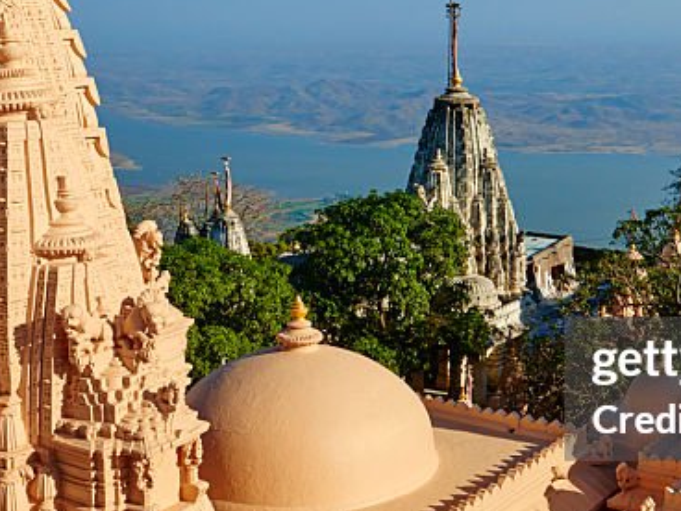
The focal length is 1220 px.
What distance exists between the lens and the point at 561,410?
32621 millimetres

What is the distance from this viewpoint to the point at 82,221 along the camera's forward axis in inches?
625

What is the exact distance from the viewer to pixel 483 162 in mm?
53418

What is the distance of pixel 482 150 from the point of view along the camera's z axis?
5333cm

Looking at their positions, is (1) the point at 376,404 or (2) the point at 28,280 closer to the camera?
(2) the point at 28,280

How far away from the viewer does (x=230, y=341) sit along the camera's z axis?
107ft

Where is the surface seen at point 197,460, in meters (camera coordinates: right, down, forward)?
(-1.94, 2.77, 16.80)

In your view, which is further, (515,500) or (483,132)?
(483,132)

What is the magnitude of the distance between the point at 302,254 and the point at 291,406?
21409 millimetres

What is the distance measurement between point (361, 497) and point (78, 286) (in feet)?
29.0

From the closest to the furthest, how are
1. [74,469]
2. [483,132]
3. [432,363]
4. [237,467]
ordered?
[74,469], [237,467], [432,363], [483,132]

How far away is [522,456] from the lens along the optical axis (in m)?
24.9

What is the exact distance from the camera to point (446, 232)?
40.2 meters

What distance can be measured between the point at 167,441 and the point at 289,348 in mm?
7945

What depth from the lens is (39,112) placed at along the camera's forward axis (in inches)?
630

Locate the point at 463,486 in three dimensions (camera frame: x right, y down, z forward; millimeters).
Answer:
(2392, 4440, 23765)

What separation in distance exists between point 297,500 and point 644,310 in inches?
562

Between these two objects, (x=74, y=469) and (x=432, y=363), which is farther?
(x=432, y=363)

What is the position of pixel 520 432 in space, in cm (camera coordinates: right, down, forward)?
(399, 388, 2698)

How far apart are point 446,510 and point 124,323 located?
848cm

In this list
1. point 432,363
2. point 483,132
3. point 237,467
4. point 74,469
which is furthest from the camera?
point 483,132

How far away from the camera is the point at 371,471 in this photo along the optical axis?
895 inches

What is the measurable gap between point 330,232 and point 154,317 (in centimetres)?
2356
